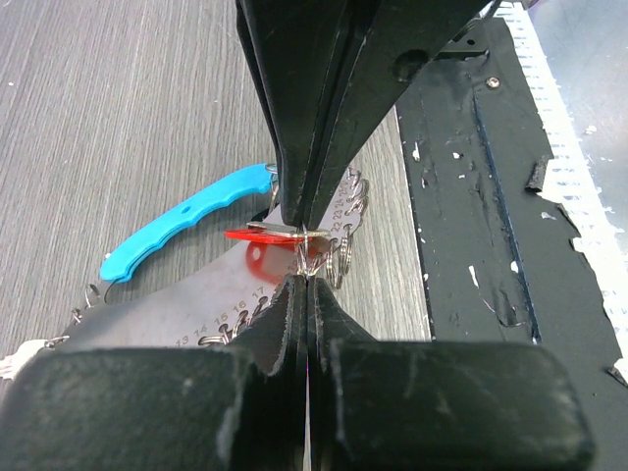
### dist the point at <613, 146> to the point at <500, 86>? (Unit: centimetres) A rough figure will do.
9 centimetres

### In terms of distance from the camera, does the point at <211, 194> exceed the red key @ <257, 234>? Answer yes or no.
yes

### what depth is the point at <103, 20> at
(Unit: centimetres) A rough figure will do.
32 centimetres

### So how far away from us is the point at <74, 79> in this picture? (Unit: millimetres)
291 millimetres

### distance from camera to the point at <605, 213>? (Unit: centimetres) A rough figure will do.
25 centimetres

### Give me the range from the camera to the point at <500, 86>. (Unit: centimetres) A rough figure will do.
30 centimetres

